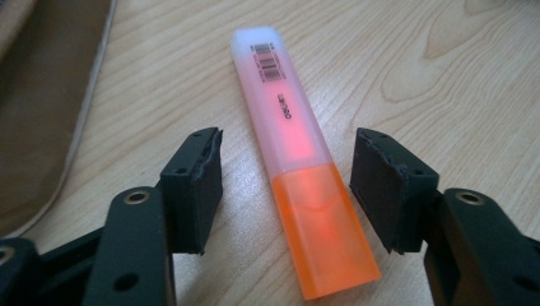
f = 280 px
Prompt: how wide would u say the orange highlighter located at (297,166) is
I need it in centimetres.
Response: 2.5 cm.

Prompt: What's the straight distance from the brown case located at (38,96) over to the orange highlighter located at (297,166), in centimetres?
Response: 9.7 cm.

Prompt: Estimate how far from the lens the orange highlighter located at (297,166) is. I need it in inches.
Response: 3.9 in.

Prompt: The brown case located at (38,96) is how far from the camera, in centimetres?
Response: 10.0 cm.

